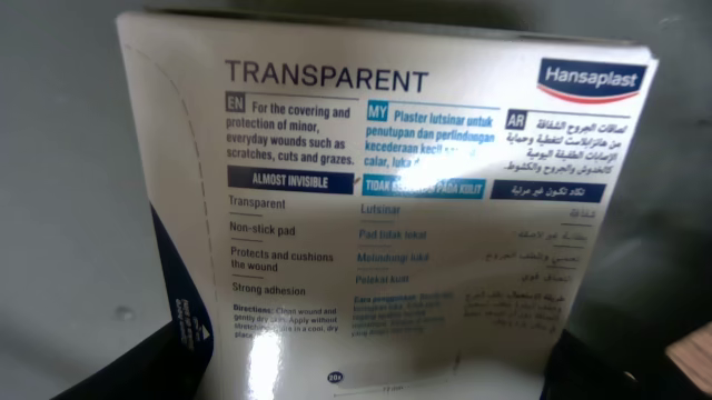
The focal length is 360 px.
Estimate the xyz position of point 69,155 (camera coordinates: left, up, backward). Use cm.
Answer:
(8.0, 1.3, -9.9)

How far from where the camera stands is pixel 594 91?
5.3cm

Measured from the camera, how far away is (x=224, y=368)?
2.75 inches

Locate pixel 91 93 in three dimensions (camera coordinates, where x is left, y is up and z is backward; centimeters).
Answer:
(6.8, 2.8, -9.1)

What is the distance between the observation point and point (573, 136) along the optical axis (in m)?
0.056

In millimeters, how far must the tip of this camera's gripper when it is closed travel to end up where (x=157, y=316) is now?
73

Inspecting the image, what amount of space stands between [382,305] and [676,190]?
3.45 inches

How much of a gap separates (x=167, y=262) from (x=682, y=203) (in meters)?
0.125

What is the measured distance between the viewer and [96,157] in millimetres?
99

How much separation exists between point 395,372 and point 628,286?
8.2 cm

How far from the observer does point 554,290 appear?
6.6cm

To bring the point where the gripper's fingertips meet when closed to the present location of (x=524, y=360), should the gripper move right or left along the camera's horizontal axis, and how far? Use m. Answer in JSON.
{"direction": "right", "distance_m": 0.035}

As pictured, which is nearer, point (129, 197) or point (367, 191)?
point (367, 191)

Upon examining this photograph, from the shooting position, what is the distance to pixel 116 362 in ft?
0.217

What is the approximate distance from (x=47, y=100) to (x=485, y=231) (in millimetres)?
111

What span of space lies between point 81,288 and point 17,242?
0.023 m

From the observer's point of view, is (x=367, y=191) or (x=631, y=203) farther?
(x=631, y=203)

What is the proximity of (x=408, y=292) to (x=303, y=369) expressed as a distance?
27 millimetres

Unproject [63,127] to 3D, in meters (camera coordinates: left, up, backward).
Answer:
(0.078, 0.020, -0.095)

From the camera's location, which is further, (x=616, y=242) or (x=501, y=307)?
(x=616, y=242)

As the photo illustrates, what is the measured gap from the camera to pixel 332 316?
0.066 metres

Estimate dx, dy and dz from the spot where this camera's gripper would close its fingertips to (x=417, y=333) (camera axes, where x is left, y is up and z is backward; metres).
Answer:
(-0.012, 0.009, 0.027)

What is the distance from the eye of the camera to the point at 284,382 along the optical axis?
2.83 inches

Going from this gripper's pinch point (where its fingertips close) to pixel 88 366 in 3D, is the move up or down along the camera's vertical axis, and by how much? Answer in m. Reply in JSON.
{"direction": "down", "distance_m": 0.029}

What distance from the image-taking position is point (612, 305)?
4.33 inches
